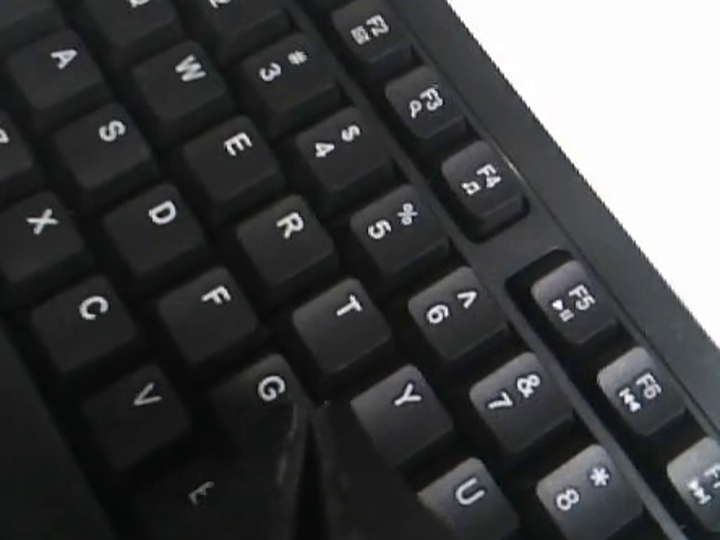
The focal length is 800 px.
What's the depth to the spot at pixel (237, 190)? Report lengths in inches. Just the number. 5.8
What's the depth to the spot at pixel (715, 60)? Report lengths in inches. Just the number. 8.0
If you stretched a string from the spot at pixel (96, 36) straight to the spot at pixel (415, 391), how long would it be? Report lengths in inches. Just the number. 3.6
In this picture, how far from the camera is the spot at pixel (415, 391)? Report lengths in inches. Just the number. 5.5
